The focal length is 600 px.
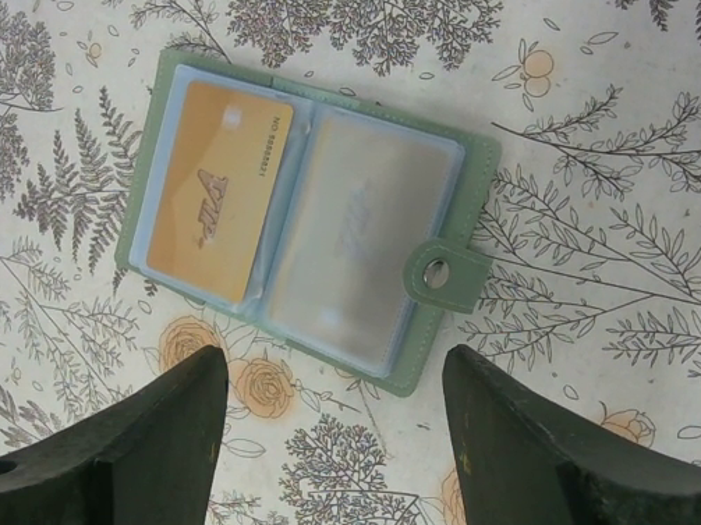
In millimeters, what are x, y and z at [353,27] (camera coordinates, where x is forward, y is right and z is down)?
(244, 1, -94)

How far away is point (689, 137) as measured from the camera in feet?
0.657

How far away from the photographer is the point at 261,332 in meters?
0.265

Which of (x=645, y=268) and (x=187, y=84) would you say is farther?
(x=187, y=84)

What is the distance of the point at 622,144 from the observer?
0.208 metres

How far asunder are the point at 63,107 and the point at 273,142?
0.440 feet

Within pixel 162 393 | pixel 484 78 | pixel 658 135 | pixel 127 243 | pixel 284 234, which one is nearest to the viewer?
pixel 162 393

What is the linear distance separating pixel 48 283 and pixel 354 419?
0.603 ft

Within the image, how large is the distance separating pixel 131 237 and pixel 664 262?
225mm

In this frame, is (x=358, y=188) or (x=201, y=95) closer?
(x=358, y=188)

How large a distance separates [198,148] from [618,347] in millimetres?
184

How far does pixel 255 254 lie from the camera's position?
251mm

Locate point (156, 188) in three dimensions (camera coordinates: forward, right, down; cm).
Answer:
(27.0, -8.7, -3.3)

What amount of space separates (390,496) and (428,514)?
17 millimetres

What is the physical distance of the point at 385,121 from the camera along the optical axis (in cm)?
23.3

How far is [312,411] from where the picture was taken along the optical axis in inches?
10.07

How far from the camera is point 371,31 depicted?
24.2 cm

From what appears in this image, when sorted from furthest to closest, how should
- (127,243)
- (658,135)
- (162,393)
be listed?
(127,243) > (658,135) > (162,393)

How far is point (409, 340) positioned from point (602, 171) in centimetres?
9.2

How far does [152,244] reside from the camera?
272mm

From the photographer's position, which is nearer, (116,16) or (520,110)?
(520,110)

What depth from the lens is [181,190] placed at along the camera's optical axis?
26.5 centimetres

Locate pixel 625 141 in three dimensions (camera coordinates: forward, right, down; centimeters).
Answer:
(20.7, 9.3, -4.1)
